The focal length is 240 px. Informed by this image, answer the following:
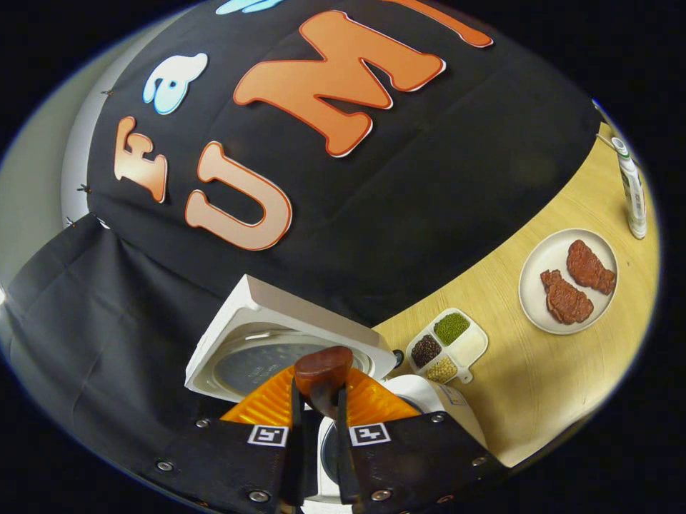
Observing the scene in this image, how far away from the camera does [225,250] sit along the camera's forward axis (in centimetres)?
58.1

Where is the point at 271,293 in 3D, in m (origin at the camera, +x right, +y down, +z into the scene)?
(-0.056, 0.032, 0.171)

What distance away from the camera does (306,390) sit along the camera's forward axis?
0.099m

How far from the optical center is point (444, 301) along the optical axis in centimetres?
49.8

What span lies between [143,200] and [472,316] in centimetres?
91.4

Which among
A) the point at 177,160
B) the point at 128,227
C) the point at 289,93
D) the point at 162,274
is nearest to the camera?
the point at 289,93

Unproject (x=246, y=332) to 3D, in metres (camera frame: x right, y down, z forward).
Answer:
(-0.079, 0.072, 0.169)

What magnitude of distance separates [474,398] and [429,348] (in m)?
0.172

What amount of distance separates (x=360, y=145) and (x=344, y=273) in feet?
1.229

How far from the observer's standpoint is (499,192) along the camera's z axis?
0.415 meters

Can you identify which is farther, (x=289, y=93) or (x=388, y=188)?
(x=388, y=188)

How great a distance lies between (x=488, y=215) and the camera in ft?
1.506

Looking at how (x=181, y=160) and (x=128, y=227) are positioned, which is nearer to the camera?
(x=181, y=160)

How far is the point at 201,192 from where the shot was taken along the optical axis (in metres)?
0.464

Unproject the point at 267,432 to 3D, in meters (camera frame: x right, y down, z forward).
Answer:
(-0.025, 0.074, 0.058)

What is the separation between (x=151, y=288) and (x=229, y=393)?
0.730 m

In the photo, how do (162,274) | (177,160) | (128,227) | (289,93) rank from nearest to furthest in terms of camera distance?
(289,93) → (177,160) → (128,227) → (162,274)

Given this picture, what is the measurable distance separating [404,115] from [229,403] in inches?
46.72

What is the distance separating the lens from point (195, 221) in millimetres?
517

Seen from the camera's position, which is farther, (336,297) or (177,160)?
(336,297)

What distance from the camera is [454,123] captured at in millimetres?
337

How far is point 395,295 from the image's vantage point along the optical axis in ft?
2.210

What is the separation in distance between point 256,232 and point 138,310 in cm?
59.1
